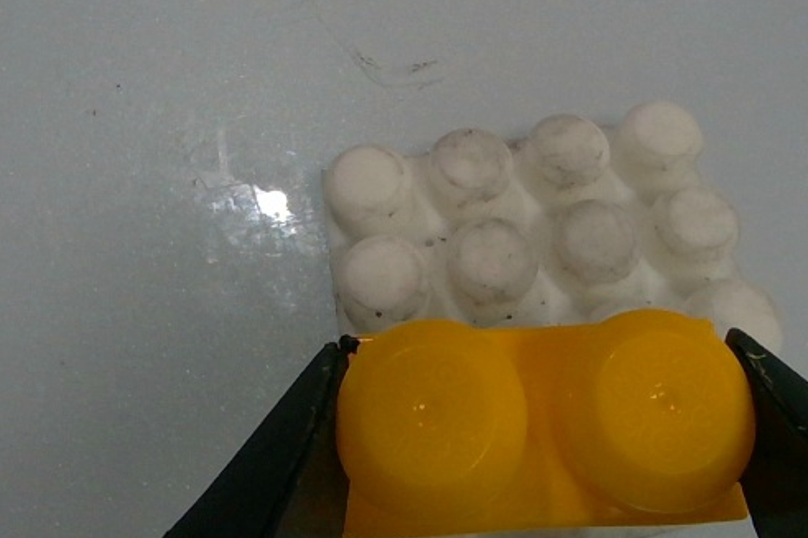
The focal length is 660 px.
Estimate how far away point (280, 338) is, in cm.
20.6
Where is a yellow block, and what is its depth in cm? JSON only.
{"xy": [616, 422], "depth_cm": 8.7}
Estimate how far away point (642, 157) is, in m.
0.20
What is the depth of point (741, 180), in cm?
24.3
